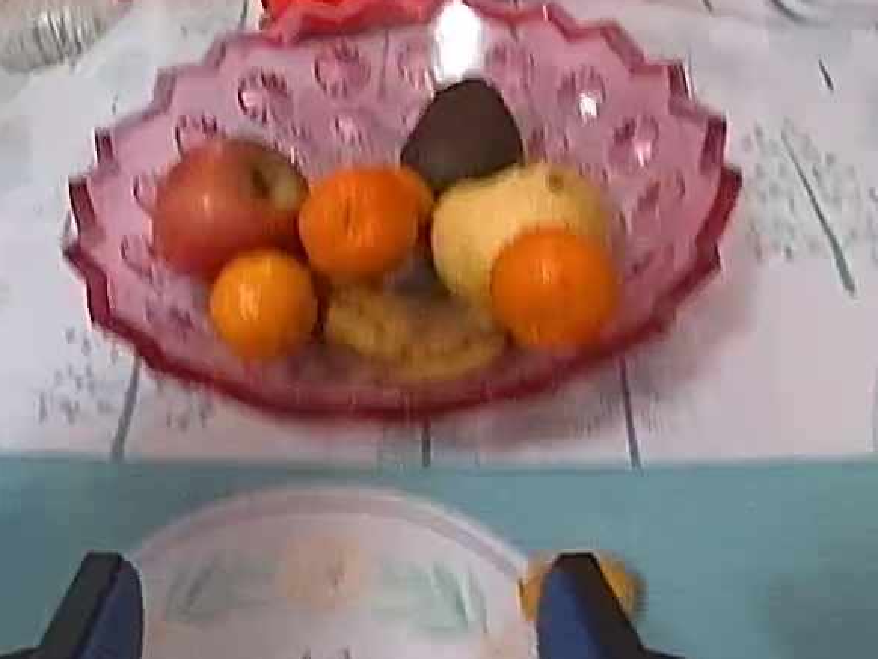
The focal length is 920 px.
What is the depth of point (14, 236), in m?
0.482
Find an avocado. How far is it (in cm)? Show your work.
Location: (465, 136)
Endpoints: (400, 152), (513, 116)
Size in the image = sqrt((513 - 400)^2 + (152 - 116)^2) = 119 px
True size: about 5.4 cm
Depth = focal length * true size / size in the image = 920 * 5.4 / 119 = 41.7 cm
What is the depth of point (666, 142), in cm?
37.8
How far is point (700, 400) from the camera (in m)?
0.350
